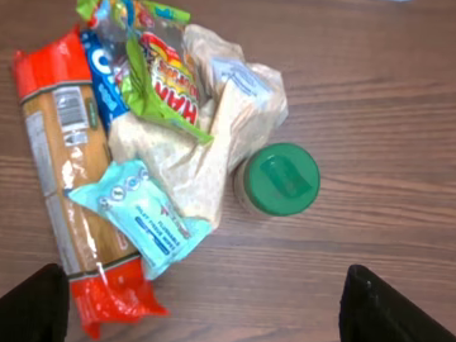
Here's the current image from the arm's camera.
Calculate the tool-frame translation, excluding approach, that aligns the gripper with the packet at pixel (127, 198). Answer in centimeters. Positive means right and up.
[-6.5, -13.6]
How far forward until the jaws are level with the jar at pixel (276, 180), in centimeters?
24.4
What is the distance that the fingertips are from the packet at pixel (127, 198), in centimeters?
28.3
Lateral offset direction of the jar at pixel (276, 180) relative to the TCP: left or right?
right
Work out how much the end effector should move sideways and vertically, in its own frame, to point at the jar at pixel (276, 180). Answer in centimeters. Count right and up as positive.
[6.9, -12.1]
